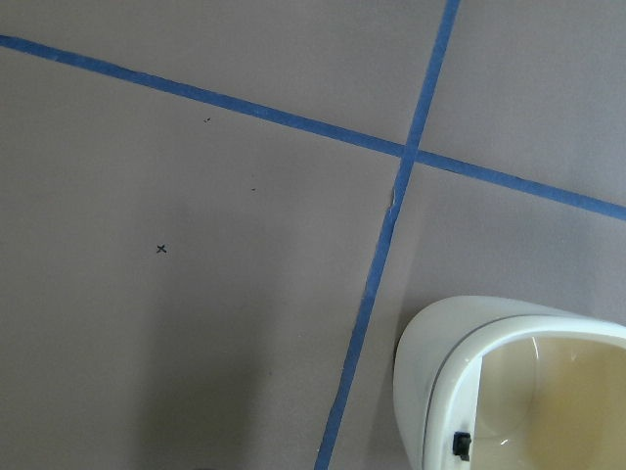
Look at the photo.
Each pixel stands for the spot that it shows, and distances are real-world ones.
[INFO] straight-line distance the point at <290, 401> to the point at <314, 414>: 2.2 cm
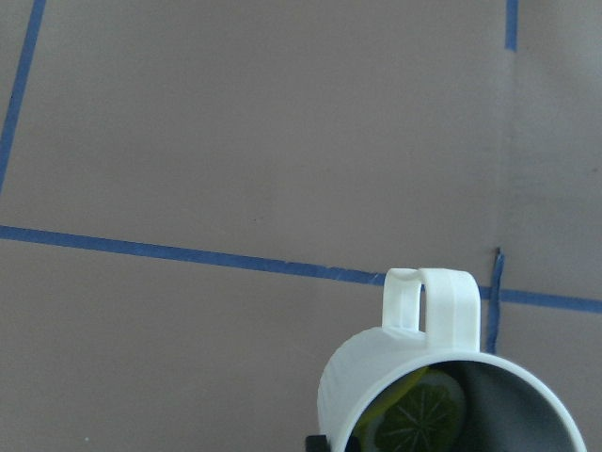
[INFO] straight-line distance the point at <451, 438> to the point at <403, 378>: 4.4 cm
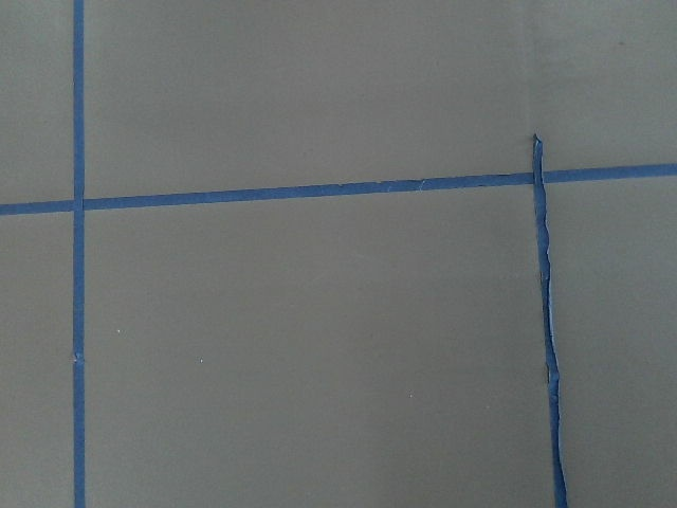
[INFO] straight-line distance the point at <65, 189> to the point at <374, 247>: 28.5 cm
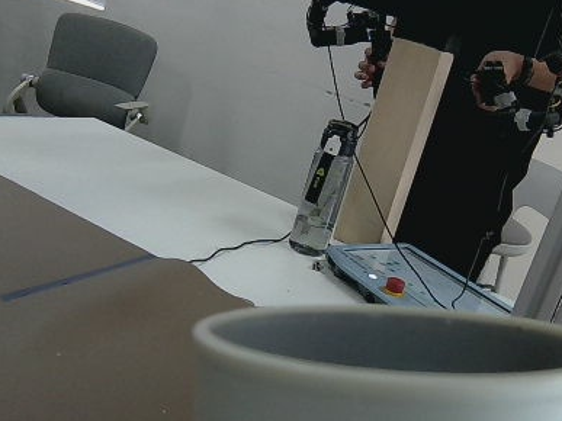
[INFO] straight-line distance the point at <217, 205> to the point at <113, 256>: 60.3 cm
